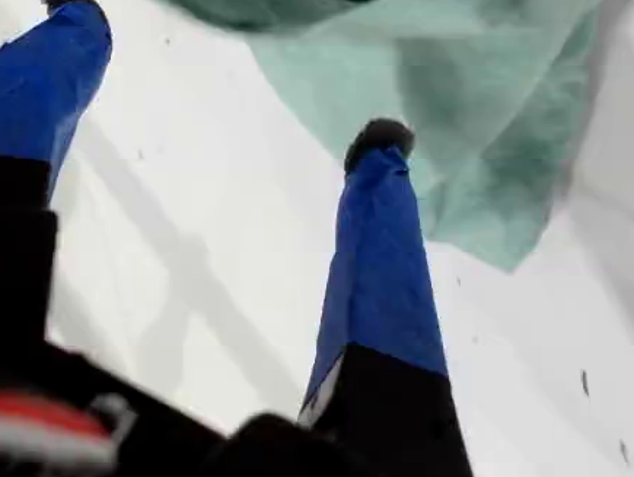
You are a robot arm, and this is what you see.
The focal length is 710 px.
If I'm looking through this camera, how far away is pixel (x=538, y=318)? Answer: 12.4 inches
Are the camera and pixel (x=468, y=225) separated by more than 20 inches? Reply YES or NO. Answer: NO
I'd like the distance from the camera to pixel (x=601, y=436). Answer: 12.2 inches
